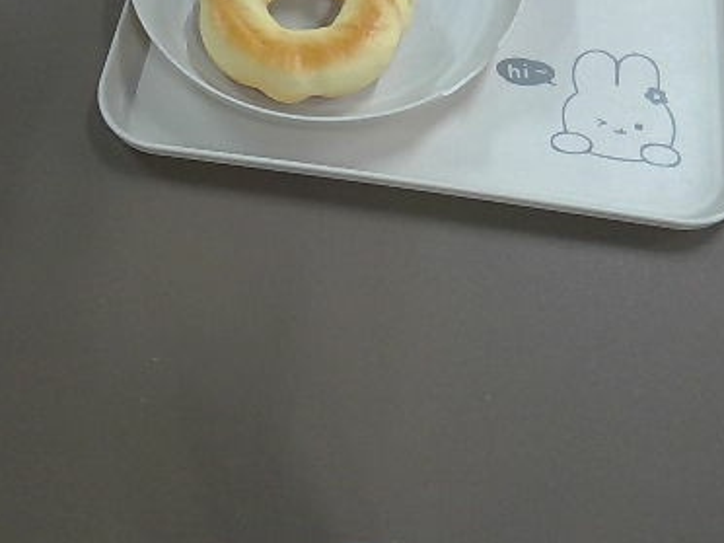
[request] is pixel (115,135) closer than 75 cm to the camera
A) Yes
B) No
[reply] A) Yes
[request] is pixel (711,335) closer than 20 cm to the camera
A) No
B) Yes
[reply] A) No
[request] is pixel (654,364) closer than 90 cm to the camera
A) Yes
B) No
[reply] A) Yes
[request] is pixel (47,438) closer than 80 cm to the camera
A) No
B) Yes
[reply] B) Yes
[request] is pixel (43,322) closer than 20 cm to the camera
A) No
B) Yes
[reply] A) No
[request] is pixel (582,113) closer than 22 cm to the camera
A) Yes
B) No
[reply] B) No
